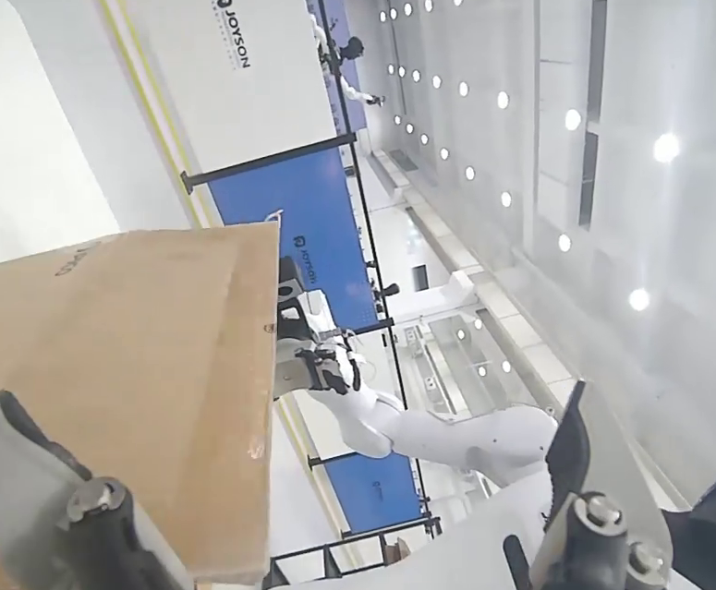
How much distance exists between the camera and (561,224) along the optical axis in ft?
21.357

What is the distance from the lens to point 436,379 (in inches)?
249.25

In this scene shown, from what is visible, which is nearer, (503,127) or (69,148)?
(69,148)

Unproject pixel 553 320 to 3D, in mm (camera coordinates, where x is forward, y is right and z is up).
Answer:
(6813, 3031, -389)

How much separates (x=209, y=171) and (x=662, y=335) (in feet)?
17.456

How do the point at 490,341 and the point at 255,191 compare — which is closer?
the point at 255,191

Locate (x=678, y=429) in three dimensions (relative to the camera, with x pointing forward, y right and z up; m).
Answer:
(5.078, 3.938, -1.612)

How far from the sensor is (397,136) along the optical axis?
8272mm

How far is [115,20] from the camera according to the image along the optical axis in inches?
100.46

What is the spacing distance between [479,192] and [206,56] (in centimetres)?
589.4

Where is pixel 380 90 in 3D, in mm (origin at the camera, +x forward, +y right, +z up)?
(8054, 378, 3426)

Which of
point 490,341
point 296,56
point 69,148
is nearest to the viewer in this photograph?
point 69,148

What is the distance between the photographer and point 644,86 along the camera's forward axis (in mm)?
4939

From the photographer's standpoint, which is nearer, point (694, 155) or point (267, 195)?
point (267, 195)

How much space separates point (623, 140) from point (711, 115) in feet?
3.445

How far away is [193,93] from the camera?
108.36 inches

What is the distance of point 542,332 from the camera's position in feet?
22.970

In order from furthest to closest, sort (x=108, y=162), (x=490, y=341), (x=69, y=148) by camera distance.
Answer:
(x=490, y=341)
(x=108, y=162)
(x=69, y=148)

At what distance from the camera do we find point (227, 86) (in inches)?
108.22

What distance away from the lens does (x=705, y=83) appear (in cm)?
434.1

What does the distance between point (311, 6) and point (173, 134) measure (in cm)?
111.9

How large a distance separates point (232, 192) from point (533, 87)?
5041 mm

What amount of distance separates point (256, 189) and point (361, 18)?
236.43 inches
